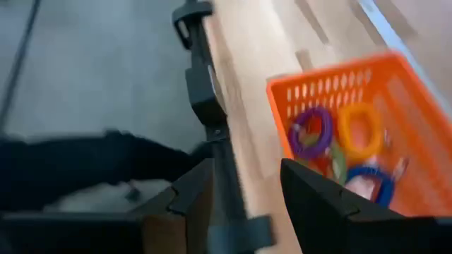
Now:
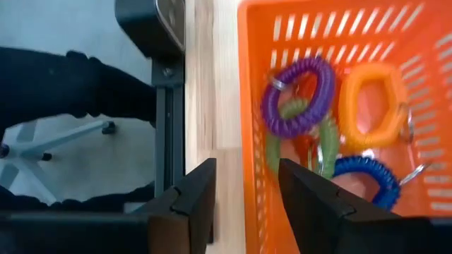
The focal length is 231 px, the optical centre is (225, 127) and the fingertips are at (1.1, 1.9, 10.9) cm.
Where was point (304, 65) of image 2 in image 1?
[310, 112]
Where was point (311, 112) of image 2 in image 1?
[322, 141]
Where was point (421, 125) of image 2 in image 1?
[395, 138]
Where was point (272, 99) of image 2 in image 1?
[295, 137]
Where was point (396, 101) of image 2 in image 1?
[375, 125]
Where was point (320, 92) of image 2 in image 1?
[325, 127]
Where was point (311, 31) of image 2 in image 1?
[310, 92]
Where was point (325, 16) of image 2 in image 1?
[317, 82]
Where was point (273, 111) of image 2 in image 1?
[298, 145]
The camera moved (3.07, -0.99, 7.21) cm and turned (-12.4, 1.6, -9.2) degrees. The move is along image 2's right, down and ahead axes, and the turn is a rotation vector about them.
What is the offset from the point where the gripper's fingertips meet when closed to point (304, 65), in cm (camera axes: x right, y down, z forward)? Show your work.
In image 1: (310, 112)
Lens distortion: small
Corrected for the turn = (310, 112) rotated by (12.4, -1.6, 9.2) degrees = (311, 75)
Shift in y = 75 - 65 = 10 px
Pixels from centre = 75 - 127 = -52 px
Depth = (focal length * move down - pixels from centre * move ahead) / shift = (231 * (-0.99) - (-52) * 7.21) / 10 = (-228.69 - (-374.92)) / 10 = 146.23 / 10 = 14.6 cm
Right of the camera = (x - centre x) * depth / focal length = (304 - 225) * 14.6 / 231 = 5.0 cm
Down from the camera = (y - centre y) * depth / focal length = (65 - 127) * 14.6 / 231 = -3.9 cm
From the fingertips = (right, down, depth) - fingertips = (5.0, -3.9, 14.6) - (1.1, 1.9, 10.9) = (3.9, -5.8, 3.7) cm
If I closed now, would that point be between the fingertips? no
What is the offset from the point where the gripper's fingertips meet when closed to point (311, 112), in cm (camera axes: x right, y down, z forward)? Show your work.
In image 1: (322, 141)
Lens distortion: small
Corrected for the turn = (322, 141) rotated by (12.4, -1.6, 9.2) degrees = (315, 106)
Shift in y = 106 - 112 = -6 px, too small to triangulate
Estimated depth: about 11.9 cm
Right of the camera = (x - centre x) * depth / focal length = (311 - 225) * 11.9 / 231 = 4.4 cm
Down from the camera = (y - centre y) * depth / focal length = (112 - 127) * 11.9 / 231 = -0.8 cm
From the fingertips = (right, down, depth) - fingertips = (4.4, -0.8, 11.9) - (1.1, 1.9, 10.9) = (3.3, -2.7, 1.0) cm
If I closed now, would that point be between the fingertips? no
